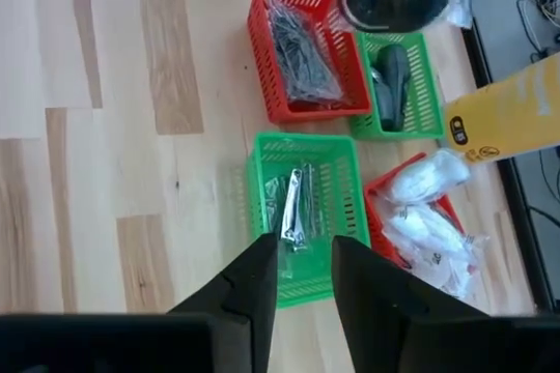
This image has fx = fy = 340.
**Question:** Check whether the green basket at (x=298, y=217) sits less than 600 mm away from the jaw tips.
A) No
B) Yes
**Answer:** B) Yes

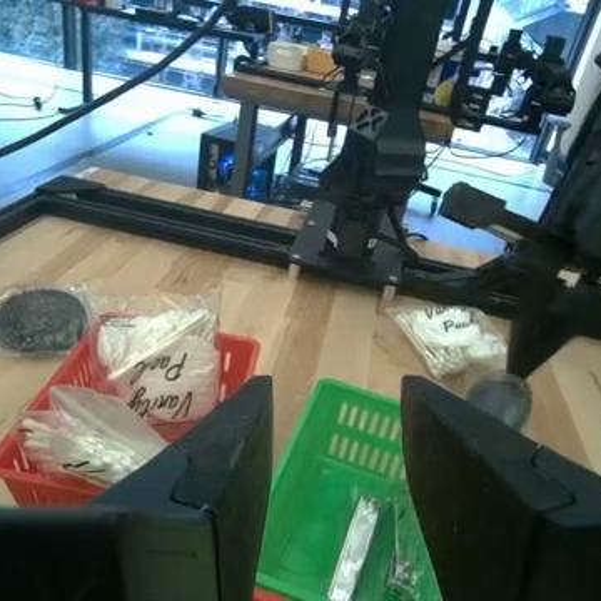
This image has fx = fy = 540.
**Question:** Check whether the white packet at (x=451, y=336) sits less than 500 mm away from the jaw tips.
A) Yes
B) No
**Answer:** A) Yes

